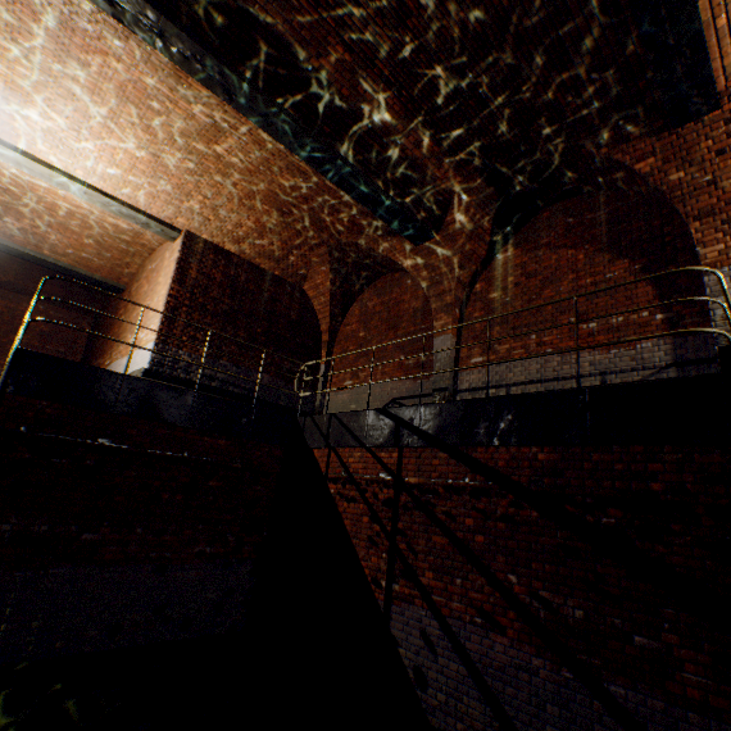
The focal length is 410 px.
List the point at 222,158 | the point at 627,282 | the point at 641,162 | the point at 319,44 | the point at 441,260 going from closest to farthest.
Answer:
the point at 627,282, the point at 319,44, the point at 641,162, the point at 222,158, the point at 441,260

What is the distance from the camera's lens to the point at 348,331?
12724 mm

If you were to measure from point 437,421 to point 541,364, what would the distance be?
2.85 metres

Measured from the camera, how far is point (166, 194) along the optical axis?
960cm

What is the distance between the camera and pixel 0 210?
11126 mm

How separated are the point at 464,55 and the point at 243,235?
6691 millimetres

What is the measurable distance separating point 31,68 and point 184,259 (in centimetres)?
419

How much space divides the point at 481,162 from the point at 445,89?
1621 millimetres

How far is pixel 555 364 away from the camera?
7.68 meters

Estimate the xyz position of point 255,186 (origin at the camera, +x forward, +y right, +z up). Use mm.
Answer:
(9240, -2430, 3959)

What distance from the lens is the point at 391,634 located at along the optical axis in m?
5.91

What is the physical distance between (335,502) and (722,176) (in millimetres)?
8101

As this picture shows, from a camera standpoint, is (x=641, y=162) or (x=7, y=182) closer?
(x=641, y=162)

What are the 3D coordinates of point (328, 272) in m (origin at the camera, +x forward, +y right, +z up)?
(11.88, -1.04, 2.65)

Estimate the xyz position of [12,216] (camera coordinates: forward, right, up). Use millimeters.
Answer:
(11287, -9598, 4042)

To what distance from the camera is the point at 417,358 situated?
10.3 m

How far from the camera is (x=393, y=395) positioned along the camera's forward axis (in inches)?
414

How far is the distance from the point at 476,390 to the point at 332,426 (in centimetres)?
315

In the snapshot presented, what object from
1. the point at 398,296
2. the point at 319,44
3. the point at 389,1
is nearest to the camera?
the point at 389,1

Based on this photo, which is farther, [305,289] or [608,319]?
[305,289]

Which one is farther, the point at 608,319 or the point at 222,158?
the point at 222,158

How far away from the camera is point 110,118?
7934mm

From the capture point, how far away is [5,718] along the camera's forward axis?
4.95 metres
